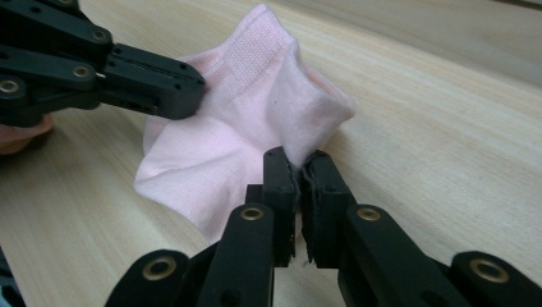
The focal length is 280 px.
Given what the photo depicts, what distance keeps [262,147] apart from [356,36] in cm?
9.5

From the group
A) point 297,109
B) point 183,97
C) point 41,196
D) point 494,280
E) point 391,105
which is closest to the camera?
point 494,280

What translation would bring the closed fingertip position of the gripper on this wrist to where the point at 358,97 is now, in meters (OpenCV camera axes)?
(0.035, -0.034, 0.026)

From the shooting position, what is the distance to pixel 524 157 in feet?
0.355

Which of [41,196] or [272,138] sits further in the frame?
[41,196]

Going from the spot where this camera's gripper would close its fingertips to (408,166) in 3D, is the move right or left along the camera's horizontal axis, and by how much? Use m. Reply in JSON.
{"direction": "right", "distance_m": 0.050}

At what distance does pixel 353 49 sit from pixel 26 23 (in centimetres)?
14.8

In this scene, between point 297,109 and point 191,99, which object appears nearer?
point 297,109

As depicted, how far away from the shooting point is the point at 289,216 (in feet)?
0.249

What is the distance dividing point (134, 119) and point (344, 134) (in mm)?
126

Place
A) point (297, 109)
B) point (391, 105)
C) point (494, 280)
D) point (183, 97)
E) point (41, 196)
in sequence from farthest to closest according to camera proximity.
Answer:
1. point (41, 196)
2. point (391, 105)
3. point (183, 97)
4. point (297, 109)
5. point (494, 280)

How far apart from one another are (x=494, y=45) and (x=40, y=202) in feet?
0.845

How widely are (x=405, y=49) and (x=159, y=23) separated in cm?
17.1

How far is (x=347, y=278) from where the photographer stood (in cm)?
7.1

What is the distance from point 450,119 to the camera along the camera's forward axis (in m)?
0.122

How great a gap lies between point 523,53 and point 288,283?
14.6 cm

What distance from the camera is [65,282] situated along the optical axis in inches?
5.43

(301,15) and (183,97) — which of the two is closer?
(183,97)

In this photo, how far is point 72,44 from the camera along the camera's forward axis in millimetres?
117

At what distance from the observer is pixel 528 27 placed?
129 millimetres

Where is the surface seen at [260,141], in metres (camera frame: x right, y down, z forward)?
(-0.004, -0.004, 0.102)

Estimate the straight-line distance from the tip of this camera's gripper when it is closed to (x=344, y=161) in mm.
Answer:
29

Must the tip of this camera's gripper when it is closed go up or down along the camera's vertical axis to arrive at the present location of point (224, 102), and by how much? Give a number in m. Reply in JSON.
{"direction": "up", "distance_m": 0.027}

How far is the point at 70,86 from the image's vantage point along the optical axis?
0.342 ft

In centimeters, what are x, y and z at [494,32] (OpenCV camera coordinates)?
(10.8, -5.8, 13.3)

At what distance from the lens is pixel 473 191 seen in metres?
0.108

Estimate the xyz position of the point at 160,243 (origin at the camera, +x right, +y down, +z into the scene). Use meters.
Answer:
(-0.053, 0.044, 0.133)
